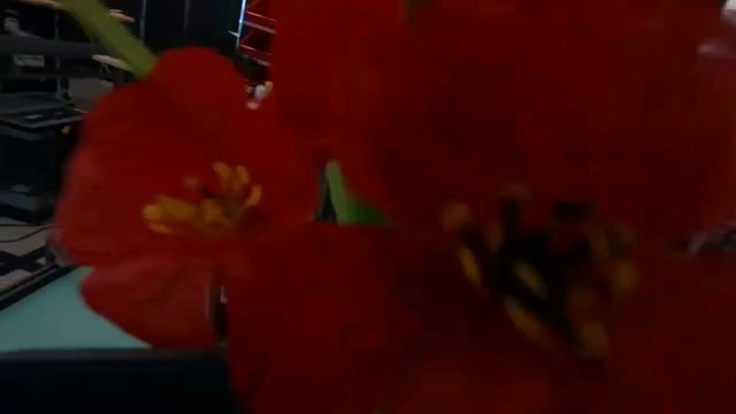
Query: How far is point (48, 43) from where the picture was taken? Answer in centimeters.
Result: 287 centimetres
Query: Straight-line distance, point (43, 200) to point (40, 199)? Answer in centimeters.
Result: 1 centimetre
Query: Depth check: which is nearer the camera, point (40, 199) or point (204, 21)?
Result: Point (40, 199)
Query: Which of these is closer to the viewer: point (43, 200) or point (79, 344)?
Result: Point (79, 344)
Query: Need depth of point (69, 144) from the camera. Answer in centimeters.
Result: 202 centimetres
Query: Give me the depth of point (45, 201). Answer in centimeters.
Result: 200 centimetres
